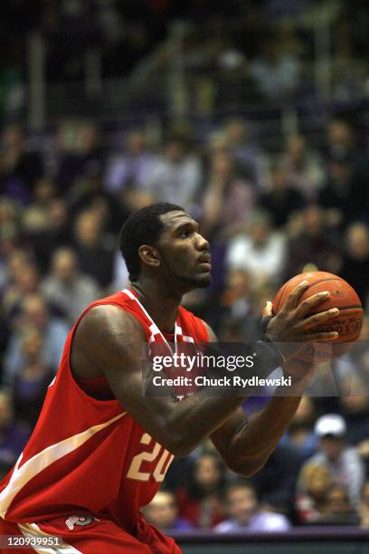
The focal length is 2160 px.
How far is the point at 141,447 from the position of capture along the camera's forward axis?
8680 mm

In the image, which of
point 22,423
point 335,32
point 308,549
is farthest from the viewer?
point 335,32

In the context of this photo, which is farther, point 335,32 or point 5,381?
point 335,32

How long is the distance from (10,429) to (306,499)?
3.79m

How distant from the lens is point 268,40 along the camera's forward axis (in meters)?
26.6

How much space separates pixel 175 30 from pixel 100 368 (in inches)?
801

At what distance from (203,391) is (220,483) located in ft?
27.6

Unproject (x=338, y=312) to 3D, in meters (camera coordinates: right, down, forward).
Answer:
(0.53, 0.12, 7.47)

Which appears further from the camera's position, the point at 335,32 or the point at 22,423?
the point at 335,32

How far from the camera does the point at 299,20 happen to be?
26.7m

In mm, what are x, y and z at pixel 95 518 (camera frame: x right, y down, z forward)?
(-353, 956, 8570)

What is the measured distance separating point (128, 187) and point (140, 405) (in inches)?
637

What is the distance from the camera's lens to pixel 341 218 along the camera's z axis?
793 inches

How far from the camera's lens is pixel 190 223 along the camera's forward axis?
8.89 meters

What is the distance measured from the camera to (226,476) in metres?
16.3

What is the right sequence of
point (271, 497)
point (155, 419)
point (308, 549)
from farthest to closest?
point (271, 497), point (308, 549), point (155, 419)

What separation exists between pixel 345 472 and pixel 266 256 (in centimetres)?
494

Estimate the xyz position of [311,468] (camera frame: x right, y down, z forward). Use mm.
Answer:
(902, 1357, 15328)

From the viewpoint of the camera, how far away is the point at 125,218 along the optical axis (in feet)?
74.3

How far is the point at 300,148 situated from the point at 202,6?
318 inches

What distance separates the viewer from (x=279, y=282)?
19531 millimetres

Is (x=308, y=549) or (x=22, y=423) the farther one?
(x=22, y=423)

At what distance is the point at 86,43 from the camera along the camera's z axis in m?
30.0
